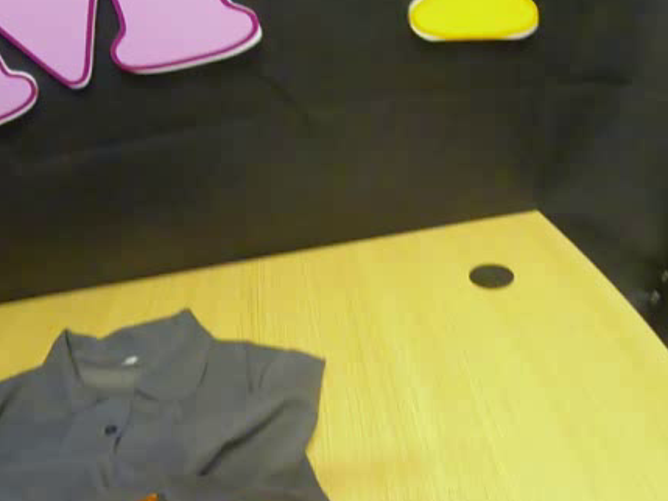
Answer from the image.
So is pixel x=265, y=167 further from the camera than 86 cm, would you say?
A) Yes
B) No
B
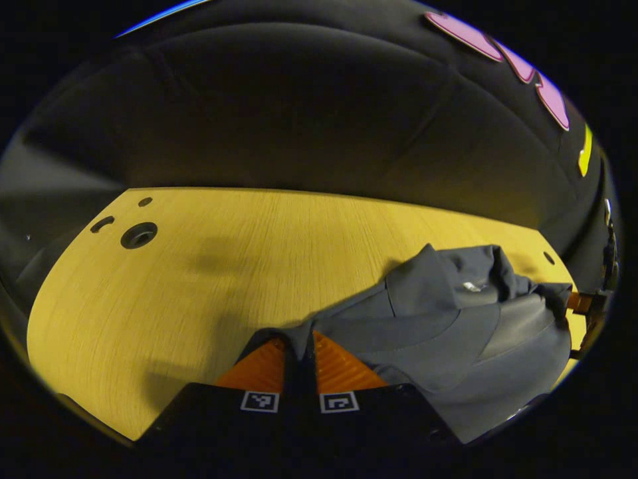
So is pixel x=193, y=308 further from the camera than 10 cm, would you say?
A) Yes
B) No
A
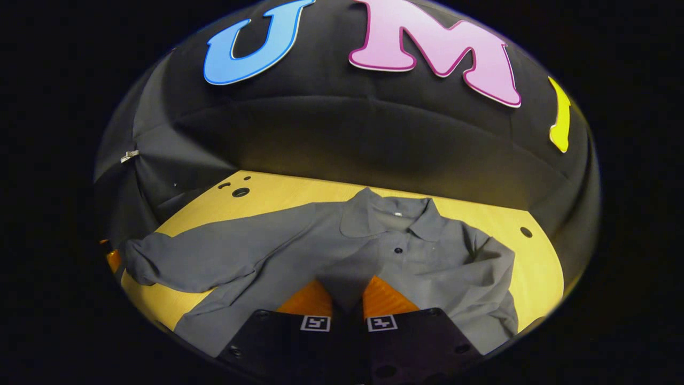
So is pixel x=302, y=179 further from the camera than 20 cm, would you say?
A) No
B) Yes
B
